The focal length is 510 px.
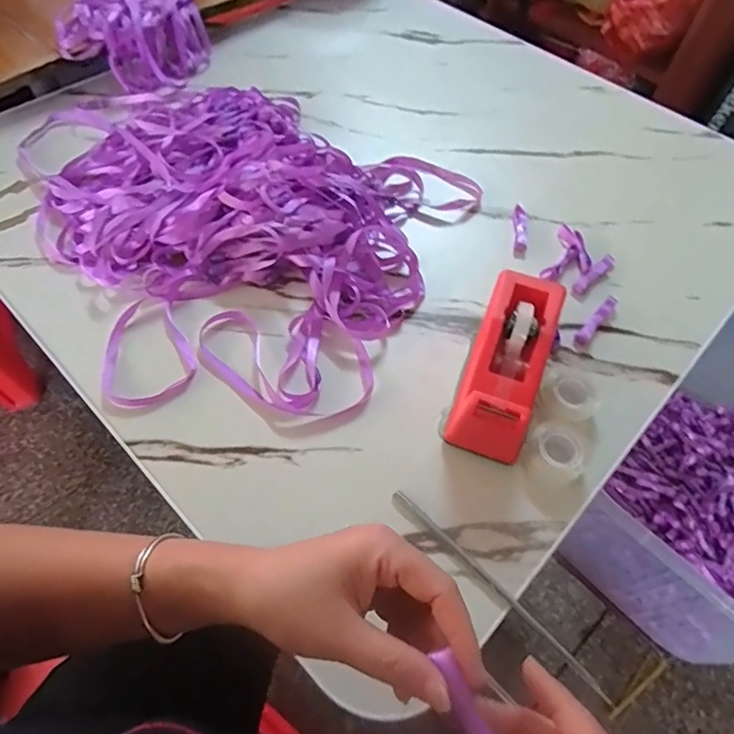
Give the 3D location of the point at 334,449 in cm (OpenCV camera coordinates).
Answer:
(-2.7, 6.9, 41.8)

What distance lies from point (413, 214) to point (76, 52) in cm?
48.9

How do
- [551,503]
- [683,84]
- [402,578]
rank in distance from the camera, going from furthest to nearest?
[683,84] > [551,503] > [402,578]

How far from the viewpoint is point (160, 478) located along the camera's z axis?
0.40 meters

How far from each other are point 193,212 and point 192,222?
12 mm

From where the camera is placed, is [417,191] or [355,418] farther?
[417,191]

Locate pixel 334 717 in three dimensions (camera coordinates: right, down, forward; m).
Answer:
(-0.058, 0.628, 0.905)

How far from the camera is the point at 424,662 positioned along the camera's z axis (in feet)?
0.72

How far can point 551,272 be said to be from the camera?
1.723 feet

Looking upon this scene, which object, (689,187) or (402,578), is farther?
(689,187)

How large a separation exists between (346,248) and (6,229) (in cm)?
37.0

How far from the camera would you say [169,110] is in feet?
2.12

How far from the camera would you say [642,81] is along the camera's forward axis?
4.661 feet

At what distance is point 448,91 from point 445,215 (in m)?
0.24

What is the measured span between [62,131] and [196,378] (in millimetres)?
426

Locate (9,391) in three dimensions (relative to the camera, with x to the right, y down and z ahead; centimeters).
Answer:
(-87.6, 6.0, 123.7)

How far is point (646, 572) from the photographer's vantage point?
72.5 centimetres

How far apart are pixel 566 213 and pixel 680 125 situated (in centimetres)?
26.7

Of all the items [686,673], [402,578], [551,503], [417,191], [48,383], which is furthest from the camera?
[48,383]

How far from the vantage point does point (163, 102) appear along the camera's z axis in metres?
0.67

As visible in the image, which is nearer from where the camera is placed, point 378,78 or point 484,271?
point 484,271

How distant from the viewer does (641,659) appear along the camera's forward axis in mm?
980

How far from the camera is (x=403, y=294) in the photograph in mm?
499
